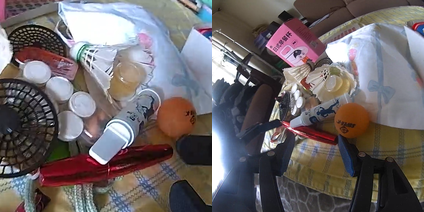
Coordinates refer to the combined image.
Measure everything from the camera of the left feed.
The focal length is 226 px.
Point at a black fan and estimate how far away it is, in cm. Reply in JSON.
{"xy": [7, 127], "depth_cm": 12.6}
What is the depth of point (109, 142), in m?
0.148
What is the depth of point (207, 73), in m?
0.249
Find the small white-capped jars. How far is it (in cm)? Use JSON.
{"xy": [60, 89], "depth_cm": 15.9}
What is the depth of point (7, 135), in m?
0.132
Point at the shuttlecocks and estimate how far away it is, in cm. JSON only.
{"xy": [95, 57], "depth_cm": 20.3}
